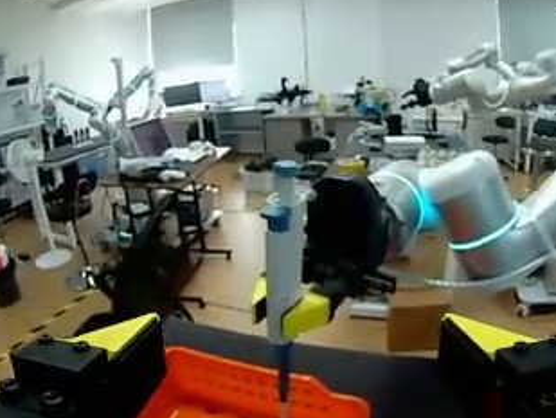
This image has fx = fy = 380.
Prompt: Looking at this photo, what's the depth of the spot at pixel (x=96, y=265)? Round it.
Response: roughly 256cm

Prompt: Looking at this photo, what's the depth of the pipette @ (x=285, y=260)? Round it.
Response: roughly 27cm

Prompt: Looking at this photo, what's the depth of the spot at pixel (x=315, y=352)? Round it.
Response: roughly 61cm

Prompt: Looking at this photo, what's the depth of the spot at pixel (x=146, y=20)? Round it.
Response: roughly 572cm

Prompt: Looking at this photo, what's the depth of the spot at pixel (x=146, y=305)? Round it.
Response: roughly 113cm

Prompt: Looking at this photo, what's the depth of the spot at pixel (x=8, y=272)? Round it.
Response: roughly 199cm

